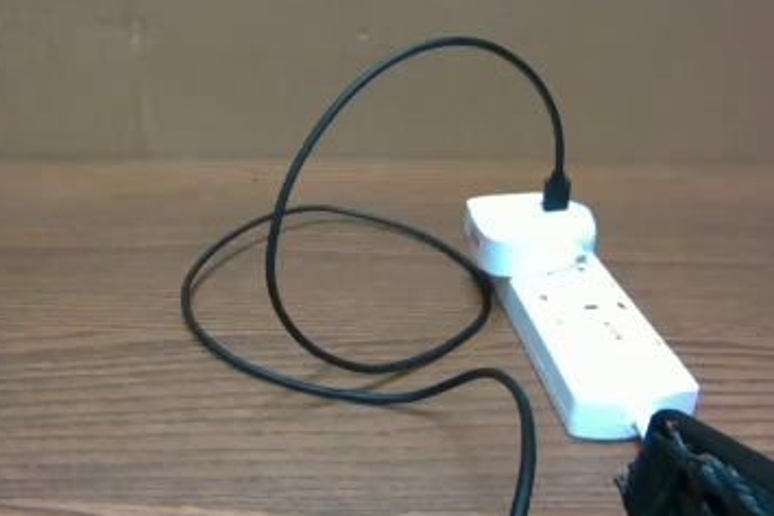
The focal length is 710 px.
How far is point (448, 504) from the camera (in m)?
0.301
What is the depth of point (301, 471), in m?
0.318
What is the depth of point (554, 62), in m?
0.575
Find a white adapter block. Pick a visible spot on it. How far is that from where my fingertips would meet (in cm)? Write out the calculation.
Where the fingertips would meet: at (295, 448), depth ≈ 9.5 cm
White adapter block: at (615, 377), depth ≈ 32.9 cm
Ahead = object depth - fingertip depth = 32.9 - 9.5 = 23.4 cm
Right of the fingertips ≈ 14.9 cm
Down from the fingertips ≈ 5.4 cm
Distance = sqrt(ahead^2 + right^2 + down^2) = sqrt(23.4^2 + 14.9^2 + 5.4^2) = 28.3 cm
